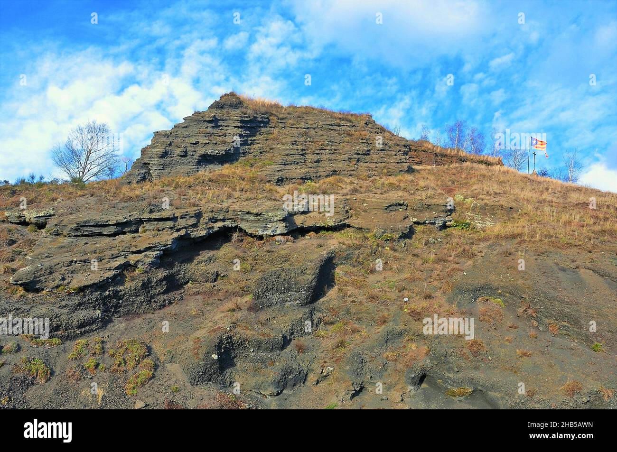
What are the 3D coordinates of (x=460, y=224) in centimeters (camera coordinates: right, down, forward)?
(798, -10, 1838)

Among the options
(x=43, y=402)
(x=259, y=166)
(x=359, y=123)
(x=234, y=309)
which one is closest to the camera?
(x=43, y=402)

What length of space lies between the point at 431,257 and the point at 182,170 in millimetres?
15813

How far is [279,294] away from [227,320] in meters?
2.18

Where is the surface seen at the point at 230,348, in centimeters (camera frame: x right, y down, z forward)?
(-253, 399, 1133)

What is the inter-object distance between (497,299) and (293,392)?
26.9ft

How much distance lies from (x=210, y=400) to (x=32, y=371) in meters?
5.09

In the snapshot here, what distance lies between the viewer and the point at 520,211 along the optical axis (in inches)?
747

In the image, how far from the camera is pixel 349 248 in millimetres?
15719

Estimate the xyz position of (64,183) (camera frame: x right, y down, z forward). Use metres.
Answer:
(-15.95, -2.76, 22.81)

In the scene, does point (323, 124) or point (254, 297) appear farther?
point (323, 124)

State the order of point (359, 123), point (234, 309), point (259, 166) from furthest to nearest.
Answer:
1. point (359, 123)
2. point (259, 166)
3. point (234, 309)

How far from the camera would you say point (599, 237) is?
623 inches

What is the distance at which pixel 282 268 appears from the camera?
14.0 metres

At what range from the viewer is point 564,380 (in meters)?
9.81

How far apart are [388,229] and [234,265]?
7.51m

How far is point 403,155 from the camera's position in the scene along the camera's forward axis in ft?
82.2

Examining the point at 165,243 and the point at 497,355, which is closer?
the point at 497,355

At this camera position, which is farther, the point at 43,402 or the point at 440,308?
the point at 440,308

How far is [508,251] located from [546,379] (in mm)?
6442

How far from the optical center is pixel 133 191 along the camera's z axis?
18562mm

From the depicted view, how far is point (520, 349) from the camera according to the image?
11.0 m

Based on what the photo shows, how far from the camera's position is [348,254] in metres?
15.5
